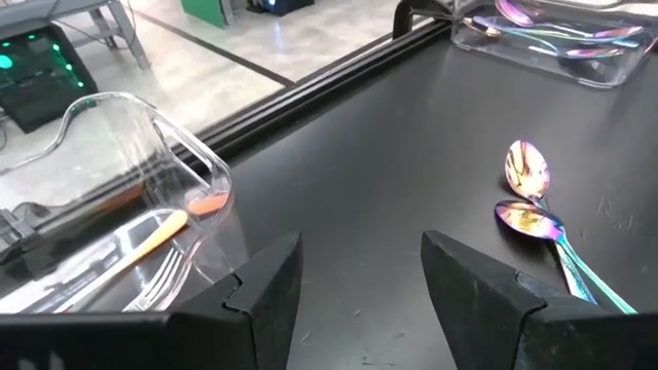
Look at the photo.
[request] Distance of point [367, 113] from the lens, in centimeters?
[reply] 38.4 centimeters
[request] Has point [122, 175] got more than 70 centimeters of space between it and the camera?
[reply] No
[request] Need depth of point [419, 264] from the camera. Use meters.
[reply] 0.241 meters
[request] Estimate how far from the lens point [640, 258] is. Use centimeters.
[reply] 23.1 centimeters
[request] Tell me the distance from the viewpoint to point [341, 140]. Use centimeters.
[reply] 35.3 centimeters
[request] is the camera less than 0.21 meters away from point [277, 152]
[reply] No
